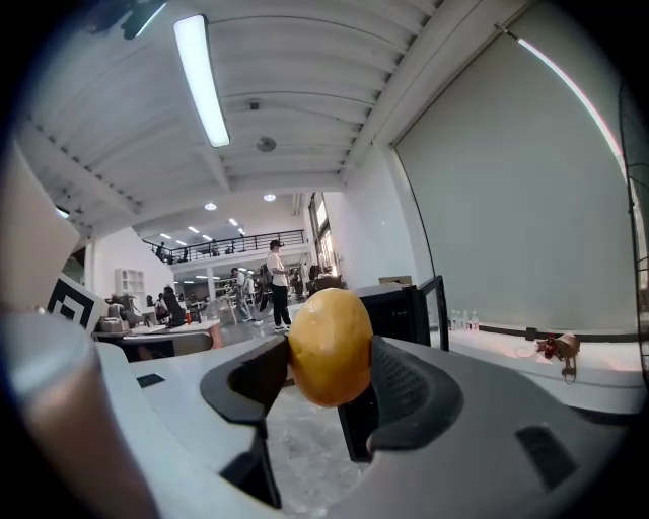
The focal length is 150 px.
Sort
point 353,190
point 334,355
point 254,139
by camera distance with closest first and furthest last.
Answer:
point 334,355 < point 254,139 < point 353,190

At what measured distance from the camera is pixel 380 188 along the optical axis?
1.798m

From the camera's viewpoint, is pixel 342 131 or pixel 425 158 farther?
pixel 342 131

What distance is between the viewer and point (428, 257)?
149.3 centimetres

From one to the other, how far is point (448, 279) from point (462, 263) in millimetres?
236

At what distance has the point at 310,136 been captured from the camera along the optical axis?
1778 millimetres

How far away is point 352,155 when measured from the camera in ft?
7.063

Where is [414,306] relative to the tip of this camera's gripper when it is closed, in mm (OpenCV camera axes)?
(327, 109, 390)

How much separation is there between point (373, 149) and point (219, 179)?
2272 mm

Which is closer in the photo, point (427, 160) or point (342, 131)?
point (427, 160)

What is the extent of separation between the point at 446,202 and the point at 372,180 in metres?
1.048

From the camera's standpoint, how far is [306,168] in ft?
8.171

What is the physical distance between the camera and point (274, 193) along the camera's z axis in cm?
254.1

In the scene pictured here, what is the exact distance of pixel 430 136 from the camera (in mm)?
1139

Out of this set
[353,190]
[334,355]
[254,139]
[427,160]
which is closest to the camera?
[334,355]

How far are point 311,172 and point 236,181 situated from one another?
4.400ft

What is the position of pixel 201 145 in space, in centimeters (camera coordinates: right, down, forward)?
(-140.9, -132.6, 121.8)

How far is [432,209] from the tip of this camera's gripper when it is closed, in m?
1.815

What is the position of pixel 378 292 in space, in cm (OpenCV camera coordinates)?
(21.9, 12.6, 60.2)

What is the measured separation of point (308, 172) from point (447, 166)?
2.227 metres

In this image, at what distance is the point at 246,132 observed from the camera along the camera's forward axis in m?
1.457

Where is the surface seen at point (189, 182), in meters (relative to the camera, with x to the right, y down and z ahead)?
(-2.303, -1.336, 1.938)

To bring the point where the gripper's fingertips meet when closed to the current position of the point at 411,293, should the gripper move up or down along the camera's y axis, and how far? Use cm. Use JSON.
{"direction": "down", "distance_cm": 6.3}

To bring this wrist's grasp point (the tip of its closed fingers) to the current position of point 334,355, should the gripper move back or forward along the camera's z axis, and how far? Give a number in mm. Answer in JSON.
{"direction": "back", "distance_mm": 24}

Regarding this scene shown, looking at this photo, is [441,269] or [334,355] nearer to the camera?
[334,355]

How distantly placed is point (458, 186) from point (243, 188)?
2.903m

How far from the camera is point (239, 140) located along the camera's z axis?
5.067 ft
